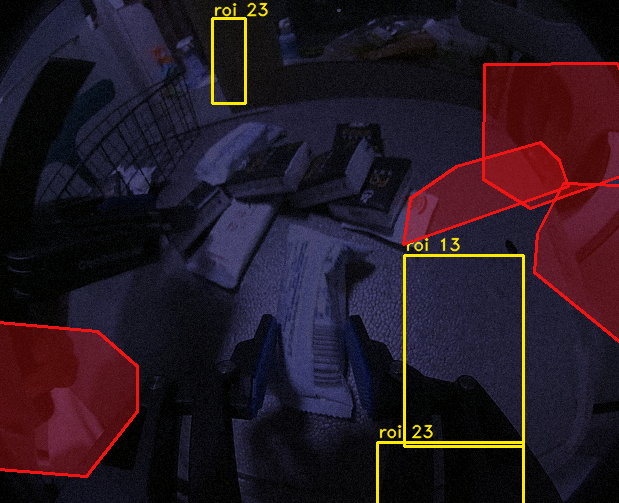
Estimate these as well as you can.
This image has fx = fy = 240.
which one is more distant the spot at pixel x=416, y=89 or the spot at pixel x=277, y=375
The spot at pixel x=416, y=89.

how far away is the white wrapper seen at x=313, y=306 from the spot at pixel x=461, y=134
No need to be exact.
12 inches.

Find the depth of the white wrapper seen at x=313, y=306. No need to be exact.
5 inches.

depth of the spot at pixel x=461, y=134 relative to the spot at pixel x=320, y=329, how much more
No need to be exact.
5 inches.

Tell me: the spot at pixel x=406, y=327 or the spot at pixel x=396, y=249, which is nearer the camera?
The spot at pixel x=406, y=327.

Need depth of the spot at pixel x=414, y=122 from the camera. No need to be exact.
10 inches.

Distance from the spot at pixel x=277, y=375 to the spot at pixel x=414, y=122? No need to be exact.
13 inches.

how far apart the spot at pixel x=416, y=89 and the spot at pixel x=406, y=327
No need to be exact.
35 inches.

